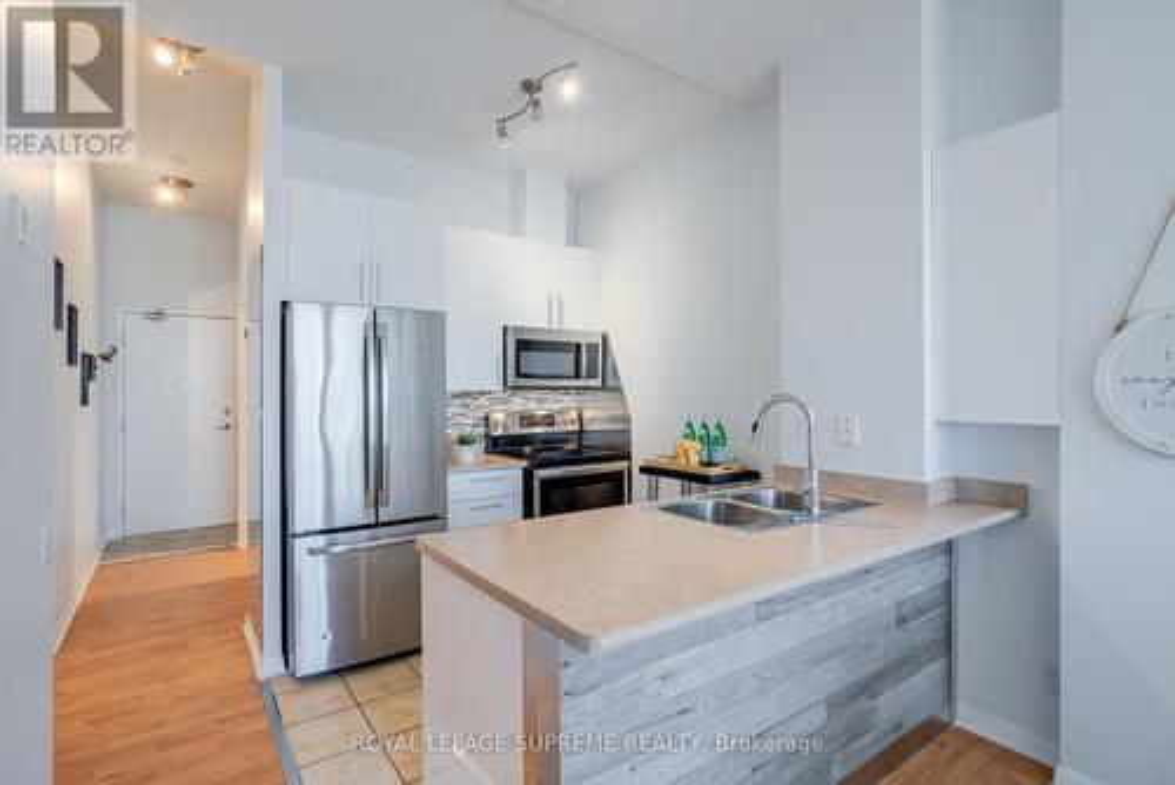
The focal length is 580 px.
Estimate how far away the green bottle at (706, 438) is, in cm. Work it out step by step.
Edge pixels: (702, 417), (708, 465)
True size ≈ 28.7 cm
Size in the image = √((708 − 702)² + (465 − 417)²) = 48 px
Depth = focal length × true size / size in the image = 580 × 28.7 / 48 = 346.8 cm
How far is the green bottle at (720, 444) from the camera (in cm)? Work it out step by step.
Edge pixels: (718, 417), (718, 464)
True size ≈ 26.9 cm
Size in the image = 464 − 417 = 47 px
Depth = focal length × true size / size in the image = 580 × 26.9 / 47 = 332.0 cm
